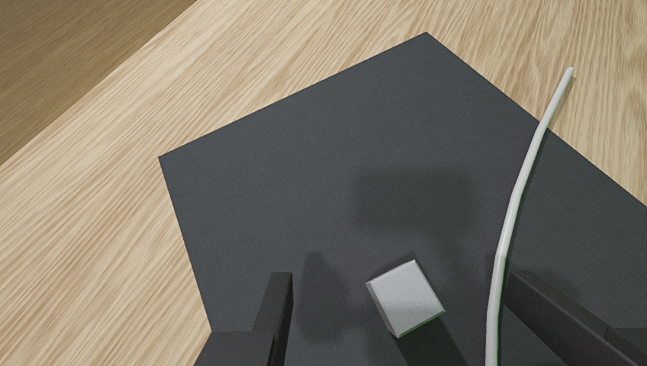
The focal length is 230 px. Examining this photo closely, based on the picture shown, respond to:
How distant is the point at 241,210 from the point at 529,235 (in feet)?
0.701

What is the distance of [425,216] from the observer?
0.176m

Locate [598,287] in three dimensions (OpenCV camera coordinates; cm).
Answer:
(17.8, 6.7, 15.1)

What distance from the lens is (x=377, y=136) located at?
208mm

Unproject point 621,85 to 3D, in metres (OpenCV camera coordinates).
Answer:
(0.278, -0.091, 0.218)

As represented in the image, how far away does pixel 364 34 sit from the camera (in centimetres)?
26.7

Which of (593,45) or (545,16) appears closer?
(593,45)

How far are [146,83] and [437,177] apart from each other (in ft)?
1.018

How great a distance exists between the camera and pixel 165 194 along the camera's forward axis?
0.648 feet

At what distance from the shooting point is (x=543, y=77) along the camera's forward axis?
0.743 feet

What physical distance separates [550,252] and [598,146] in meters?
0.111

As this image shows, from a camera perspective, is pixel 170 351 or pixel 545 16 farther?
pixel 545 16

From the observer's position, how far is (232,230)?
0.591 ft

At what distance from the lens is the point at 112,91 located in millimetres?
252

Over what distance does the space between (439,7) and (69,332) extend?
1.500 feet

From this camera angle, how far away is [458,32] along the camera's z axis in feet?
0.853

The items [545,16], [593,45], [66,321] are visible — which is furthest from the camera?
[545,16]
